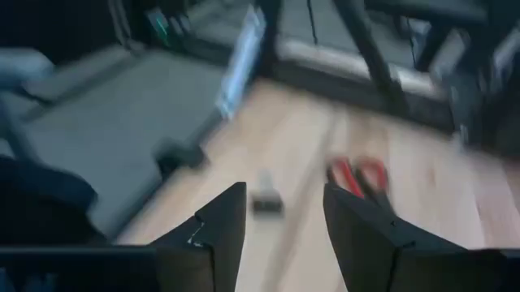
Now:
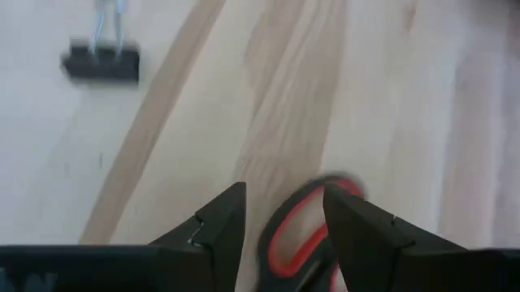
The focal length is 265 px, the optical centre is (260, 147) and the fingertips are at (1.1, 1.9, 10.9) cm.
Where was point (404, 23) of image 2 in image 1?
[428, 181]
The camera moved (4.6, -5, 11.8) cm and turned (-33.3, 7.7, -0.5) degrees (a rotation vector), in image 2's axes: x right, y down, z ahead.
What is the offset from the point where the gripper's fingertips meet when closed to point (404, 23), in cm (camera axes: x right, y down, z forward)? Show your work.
Same point in image 1: (428, 181)
Lens distortion: small
Without the rotation = (428, 181) rotated by (33.3, -7.7, 0.5) degrees = (395, 23)
Disparity in x = 395 - 404 = -9 px, too small to triangulate
Estimated depth: about 19.5 cm
Right of the camera: about 10.7 cm
Down from the camera: about -9.3 cm
Offset = (right, down, depth) - fingertips = (10.7, -9.3, 19.5) - (1.1, 1.9, 10.9) = (9.6, -11.2, 8.6) cm
If I closed now, would that point be between the fingertips? no
